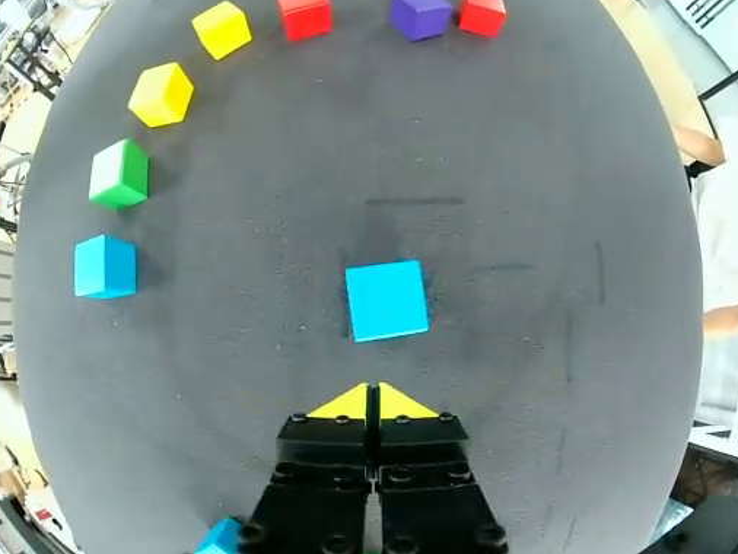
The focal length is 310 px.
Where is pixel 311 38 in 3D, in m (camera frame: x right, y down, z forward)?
(-0.042, -0.164, 0.163)

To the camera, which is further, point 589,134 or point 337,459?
point 589,134

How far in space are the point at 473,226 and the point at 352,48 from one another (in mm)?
142

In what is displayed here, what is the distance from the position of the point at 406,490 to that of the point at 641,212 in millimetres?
240

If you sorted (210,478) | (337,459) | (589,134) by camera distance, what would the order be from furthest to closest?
(589,134) → (210,478) → (337,459)

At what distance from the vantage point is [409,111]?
0.159 m

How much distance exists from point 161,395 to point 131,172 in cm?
13.0

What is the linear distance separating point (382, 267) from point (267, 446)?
0.114 m

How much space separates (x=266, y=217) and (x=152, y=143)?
10.8 centimetres

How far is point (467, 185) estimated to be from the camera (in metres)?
0.156

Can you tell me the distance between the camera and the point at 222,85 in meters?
0.158

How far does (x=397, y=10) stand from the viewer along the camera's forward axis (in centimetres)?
15.2

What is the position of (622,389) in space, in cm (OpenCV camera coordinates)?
(17.3, 7.9, 14.9)

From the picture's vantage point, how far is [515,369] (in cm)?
14.9

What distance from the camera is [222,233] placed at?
0.492 ft

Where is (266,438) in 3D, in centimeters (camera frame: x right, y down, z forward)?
(-5.5, 8.5, 14.1)

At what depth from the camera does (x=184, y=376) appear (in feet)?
0.467

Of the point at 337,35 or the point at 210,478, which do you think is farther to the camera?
the point at 337,35

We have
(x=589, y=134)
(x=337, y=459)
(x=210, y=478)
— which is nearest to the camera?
(x=337, y=459)

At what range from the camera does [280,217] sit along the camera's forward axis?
15.2 cm

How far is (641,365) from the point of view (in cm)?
15.0

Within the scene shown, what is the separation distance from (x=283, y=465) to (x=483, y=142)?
18.0 cm
